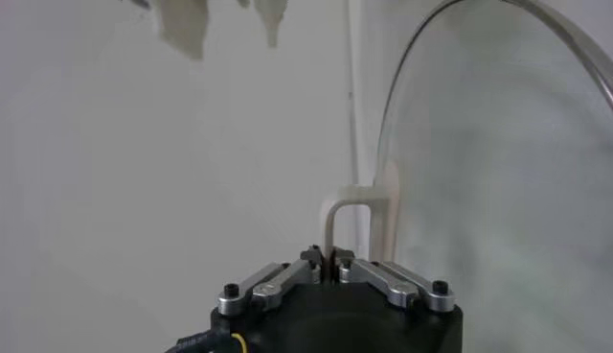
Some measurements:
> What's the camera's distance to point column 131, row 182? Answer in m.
about 0.493 m
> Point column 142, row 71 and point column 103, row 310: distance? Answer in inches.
about 15.4 in
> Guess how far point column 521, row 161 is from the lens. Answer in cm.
about 17.0 cm
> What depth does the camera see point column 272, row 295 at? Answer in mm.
about 155 mm
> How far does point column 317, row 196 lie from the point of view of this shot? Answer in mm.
about 535 mm
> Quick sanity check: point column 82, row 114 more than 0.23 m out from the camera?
yes
